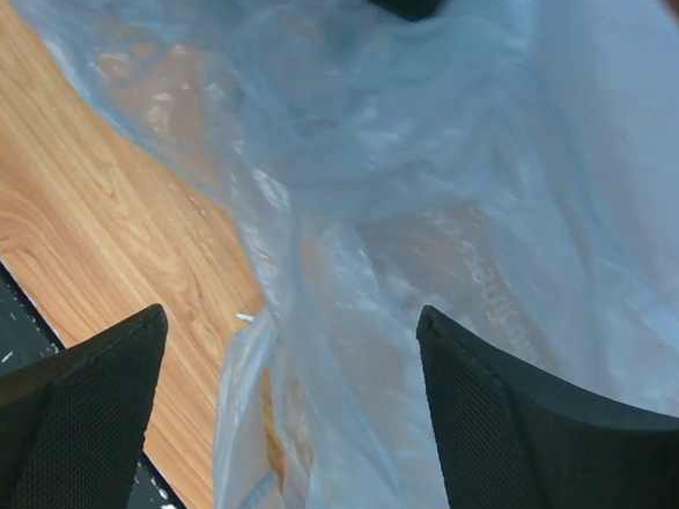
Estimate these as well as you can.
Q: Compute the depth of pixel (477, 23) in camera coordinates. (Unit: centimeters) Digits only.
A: 26.2
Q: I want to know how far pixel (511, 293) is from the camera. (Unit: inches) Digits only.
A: 10.8
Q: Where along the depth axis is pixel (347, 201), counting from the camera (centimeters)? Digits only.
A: 28.1
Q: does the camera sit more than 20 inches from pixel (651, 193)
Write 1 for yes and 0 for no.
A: 0
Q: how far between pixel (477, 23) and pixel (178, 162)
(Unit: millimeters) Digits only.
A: 181
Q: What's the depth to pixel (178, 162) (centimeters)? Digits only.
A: 28.9
